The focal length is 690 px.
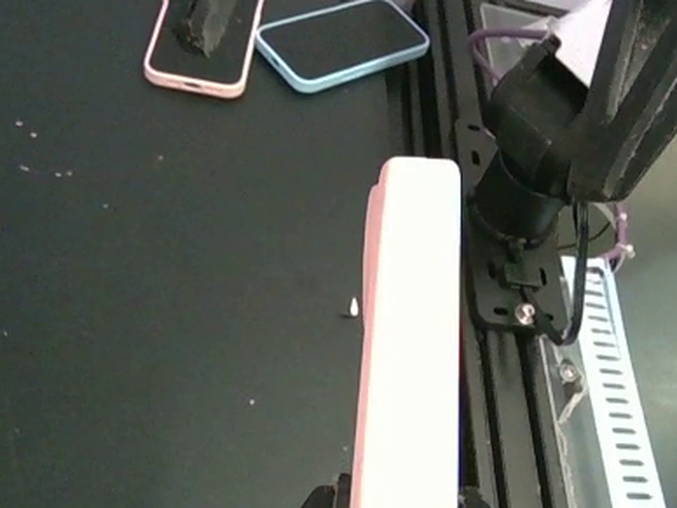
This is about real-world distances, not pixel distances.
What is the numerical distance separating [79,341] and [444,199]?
1.156ft

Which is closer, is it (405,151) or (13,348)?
(13,348)

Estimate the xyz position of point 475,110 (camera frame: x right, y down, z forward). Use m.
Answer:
(0.120, -0.125, 0.599)

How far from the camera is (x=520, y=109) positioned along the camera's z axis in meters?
0.413

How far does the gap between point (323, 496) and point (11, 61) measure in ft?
1.705

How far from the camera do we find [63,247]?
43.8cm

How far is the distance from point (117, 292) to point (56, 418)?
0.084 m

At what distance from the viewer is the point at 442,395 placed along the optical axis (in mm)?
80

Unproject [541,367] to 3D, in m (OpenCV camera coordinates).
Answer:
(0.138, 0.077, 0.454)

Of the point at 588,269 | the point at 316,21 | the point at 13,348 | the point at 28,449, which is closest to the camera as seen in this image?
the point at 28,449

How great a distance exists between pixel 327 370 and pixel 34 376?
0.538 ft

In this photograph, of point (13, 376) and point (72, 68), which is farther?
point (72, 68)

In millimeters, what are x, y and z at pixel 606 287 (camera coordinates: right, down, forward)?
(206, 25, 513)

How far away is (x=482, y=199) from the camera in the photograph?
495 millimetres

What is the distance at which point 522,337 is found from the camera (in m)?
0.467

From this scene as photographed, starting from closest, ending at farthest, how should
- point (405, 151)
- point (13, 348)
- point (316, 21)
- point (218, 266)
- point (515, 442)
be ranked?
point (13, 348), point (515, 442), point (218, 266), point (405, 151), point (316, 21)

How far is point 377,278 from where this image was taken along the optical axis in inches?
3.51

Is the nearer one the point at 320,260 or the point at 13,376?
the point at 13,376

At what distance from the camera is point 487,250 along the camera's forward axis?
49.0cm

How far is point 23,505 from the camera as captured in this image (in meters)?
0.346

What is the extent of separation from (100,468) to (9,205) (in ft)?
0.600

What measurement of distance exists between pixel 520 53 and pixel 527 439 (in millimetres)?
397

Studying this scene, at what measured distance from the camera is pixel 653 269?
0.536 meters
